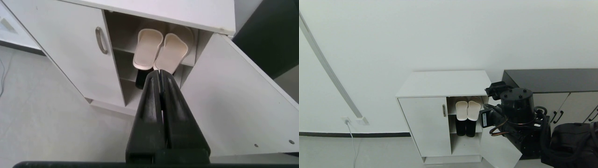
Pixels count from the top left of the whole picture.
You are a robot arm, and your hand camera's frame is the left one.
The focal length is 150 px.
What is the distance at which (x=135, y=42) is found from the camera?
1.781 ft

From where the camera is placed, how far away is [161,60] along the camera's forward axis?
0.485 m

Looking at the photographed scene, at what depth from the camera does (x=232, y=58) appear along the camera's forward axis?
12.79 inches

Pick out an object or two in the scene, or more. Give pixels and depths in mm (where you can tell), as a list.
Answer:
- open door (238, 97)
- black slippers (140, 80)
- white slippers (160, 49): 502 mm

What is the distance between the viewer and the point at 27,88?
40.74 inches

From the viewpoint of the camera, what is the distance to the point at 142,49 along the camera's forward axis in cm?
49.4

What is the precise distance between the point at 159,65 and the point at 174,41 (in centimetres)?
9.1

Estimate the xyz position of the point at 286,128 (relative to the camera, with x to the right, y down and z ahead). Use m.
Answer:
(0.259, 0.085, 0.285)

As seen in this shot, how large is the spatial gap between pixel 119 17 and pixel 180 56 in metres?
0.270

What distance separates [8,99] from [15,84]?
11.1cm

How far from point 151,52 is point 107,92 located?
1.346 feet

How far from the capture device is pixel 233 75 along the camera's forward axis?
1.133 ft

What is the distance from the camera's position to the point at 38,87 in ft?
3.397

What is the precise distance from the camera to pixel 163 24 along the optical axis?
54.2 centimetres

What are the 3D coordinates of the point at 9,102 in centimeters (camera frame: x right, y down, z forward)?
(-90.8, 12.4, 99.5)
